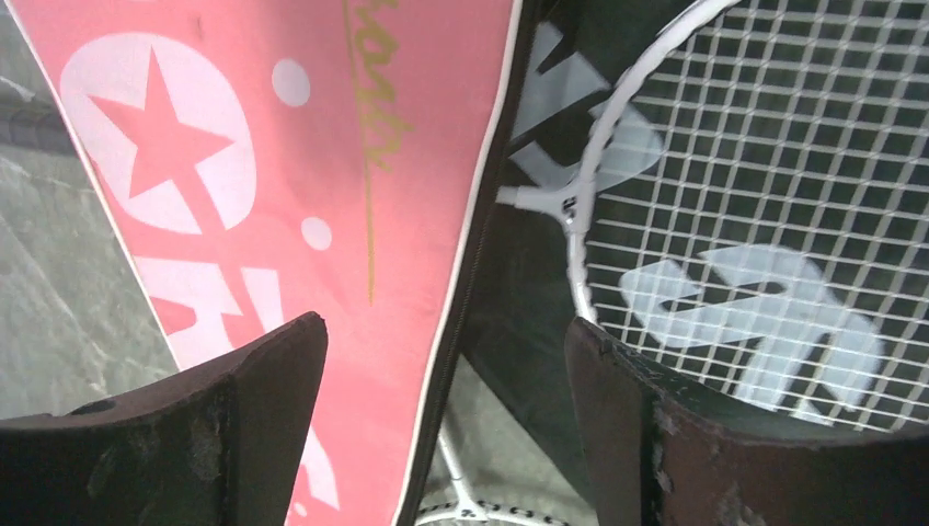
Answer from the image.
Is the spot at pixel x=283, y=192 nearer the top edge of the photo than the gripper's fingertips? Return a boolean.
True.
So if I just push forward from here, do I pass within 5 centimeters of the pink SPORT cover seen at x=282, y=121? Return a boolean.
False
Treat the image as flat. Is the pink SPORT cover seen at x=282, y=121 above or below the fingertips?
In the image, the pink SPORT cover seen at x=282, y=121 is above the fingertips.
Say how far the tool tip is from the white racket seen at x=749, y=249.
The distance separating the white racket seen at x=749, y=249 from the fingertips is 12.9 centimeters.
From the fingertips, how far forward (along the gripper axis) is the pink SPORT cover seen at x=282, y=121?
Along where the gripper points, the separation between its tips and the pink SPORT cover seen at x=282, y=121 is 8.5 centimeters.
